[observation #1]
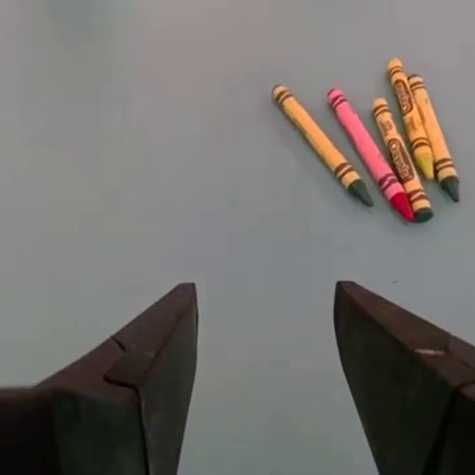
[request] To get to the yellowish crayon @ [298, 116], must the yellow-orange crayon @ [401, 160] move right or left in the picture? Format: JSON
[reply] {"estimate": "left"}
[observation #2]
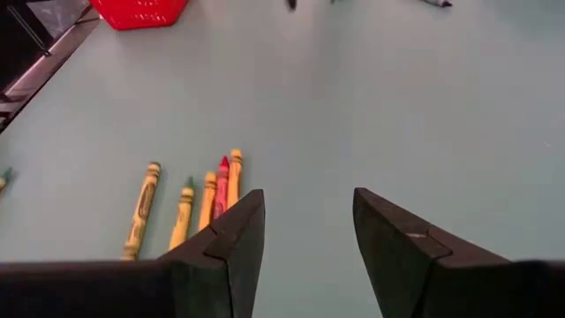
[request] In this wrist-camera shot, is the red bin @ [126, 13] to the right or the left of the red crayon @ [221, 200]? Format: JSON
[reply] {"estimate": "left"}
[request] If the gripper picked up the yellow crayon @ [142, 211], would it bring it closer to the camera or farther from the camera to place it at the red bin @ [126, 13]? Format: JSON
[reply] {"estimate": "farther"}
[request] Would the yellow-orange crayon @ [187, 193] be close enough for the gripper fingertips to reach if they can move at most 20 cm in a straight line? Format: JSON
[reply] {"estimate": true}
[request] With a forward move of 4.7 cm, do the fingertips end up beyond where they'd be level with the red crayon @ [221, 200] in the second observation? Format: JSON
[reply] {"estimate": false}
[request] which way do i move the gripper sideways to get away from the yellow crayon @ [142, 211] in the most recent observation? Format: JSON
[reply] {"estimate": "right"}
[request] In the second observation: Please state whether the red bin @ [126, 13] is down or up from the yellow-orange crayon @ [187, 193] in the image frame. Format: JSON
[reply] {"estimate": "up"}
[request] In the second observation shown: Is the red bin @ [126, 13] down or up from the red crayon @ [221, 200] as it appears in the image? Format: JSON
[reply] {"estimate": "up"}
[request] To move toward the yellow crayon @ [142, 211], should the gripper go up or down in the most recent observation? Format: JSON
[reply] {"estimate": "down"}
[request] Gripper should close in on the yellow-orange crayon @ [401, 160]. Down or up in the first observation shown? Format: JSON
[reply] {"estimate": "up"}
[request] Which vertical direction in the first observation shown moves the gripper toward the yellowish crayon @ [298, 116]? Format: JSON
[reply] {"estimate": "up"}
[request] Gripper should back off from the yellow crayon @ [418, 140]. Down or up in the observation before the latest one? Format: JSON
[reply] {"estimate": "down"}
